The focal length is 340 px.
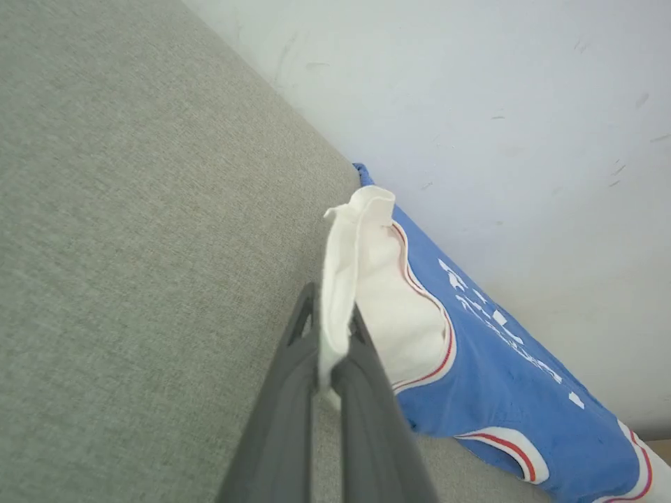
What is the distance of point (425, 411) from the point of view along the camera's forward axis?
8.83 inches

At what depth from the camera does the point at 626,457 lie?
29.5 centimetres

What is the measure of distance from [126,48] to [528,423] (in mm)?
394

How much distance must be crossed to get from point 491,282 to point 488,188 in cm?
21.7

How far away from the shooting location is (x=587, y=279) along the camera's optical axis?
58.6 cm

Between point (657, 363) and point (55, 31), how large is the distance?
107.2 cm

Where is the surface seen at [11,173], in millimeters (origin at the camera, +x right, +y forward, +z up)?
(-137, 141, 33)

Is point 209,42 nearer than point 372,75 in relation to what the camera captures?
Yes

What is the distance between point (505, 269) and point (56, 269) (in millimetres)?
628

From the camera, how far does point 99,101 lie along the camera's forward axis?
0.603ft

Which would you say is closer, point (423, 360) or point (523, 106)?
point (423, 360)

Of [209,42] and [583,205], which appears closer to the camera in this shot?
[209,42]

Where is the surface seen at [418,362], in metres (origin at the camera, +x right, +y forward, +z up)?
(0.042, 0.179, -0.057)

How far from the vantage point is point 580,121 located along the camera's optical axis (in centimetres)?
40.5

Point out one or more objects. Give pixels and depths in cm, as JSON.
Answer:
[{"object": "wall", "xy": [521, 105], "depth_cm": 40.8}]

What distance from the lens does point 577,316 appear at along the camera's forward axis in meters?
0.662

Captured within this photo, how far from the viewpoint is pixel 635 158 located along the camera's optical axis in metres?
0.420

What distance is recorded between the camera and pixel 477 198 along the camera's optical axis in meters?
0.516
